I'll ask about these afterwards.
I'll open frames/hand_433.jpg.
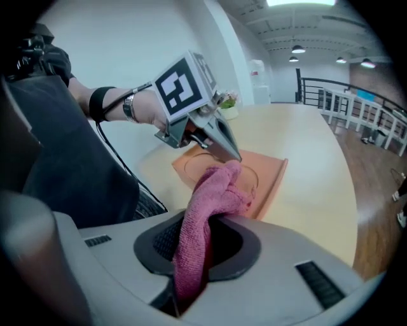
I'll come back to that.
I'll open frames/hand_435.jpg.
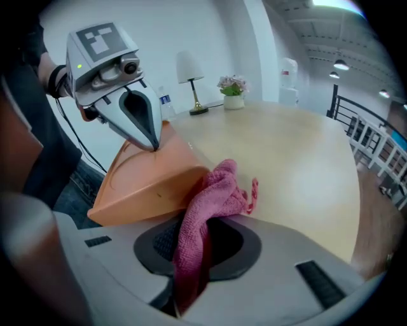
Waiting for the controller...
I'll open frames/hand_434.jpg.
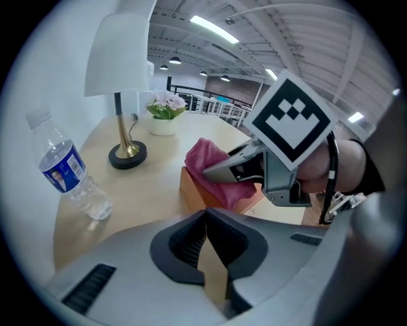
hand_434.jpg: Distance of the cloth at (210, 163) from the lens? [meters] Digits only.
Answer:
0.174
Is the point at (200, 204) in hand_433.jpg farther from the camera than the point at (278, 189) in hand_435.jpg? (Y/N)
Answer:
N.
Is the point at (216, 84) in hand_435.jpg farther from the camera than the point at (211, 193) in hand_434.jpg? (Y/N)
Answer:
Y.
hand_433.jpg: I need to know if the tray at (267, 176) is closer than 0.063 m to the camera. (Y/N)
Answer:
N.
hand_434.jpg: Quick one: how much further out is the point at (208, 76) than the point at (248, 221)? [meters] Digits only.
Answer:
5.373
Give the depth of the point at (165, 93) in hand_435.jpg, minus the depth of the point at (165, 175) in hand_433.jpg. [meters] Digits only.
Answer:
0.115
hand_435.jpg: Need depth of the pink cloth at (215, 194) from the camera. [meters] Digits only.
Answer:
0.081
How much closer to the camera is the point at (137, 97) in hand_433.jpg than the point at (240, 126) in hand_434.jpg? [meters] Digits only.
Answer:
3.714
